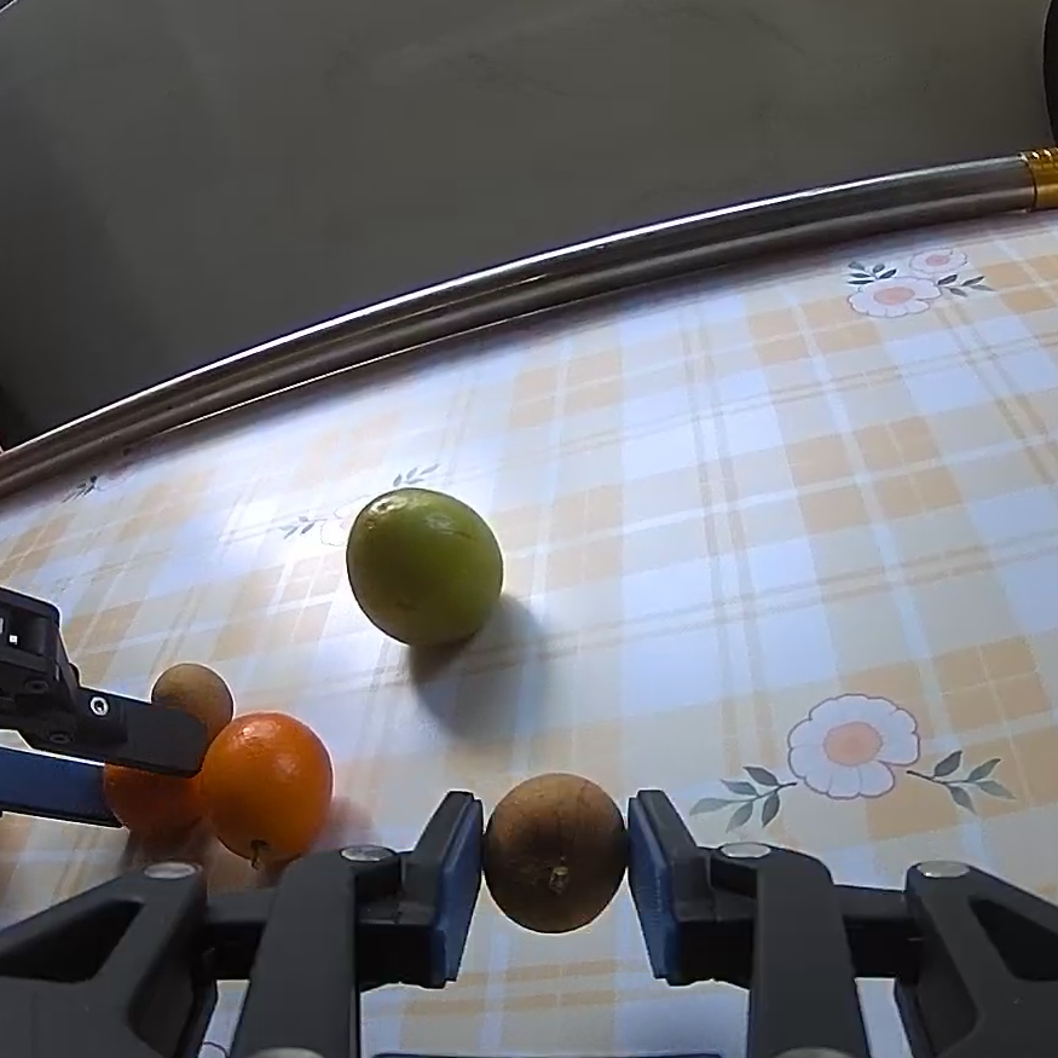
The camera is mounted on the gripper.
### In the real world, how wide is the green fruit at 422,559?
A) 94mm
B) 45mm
B

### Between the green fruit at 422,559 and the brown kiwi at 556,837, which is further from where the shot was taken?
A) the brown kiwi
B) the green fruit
B

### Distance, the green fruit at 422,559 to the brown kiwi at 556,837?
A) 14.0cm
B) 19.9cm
A

